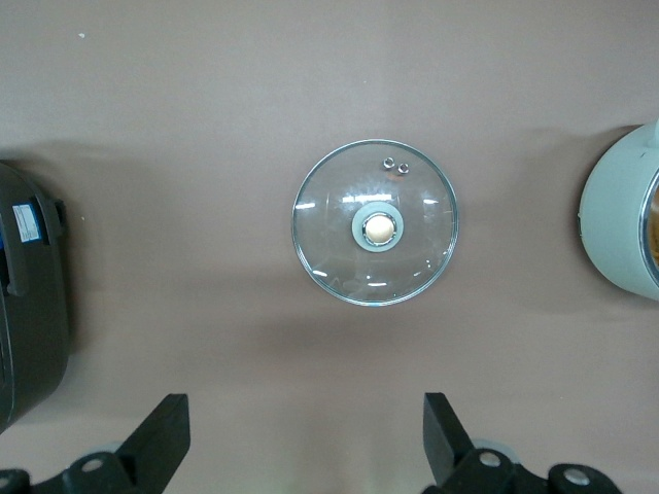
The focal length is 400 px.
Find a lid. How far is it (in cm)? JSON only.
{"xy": [376, 223], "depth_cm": 53.5}
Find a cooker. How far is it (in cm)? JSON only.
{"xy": [26, 300], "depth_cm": 47.0}
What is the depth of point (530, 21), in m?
0.527
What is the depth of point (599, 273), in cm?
59.3
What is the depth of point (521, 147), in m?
0.558
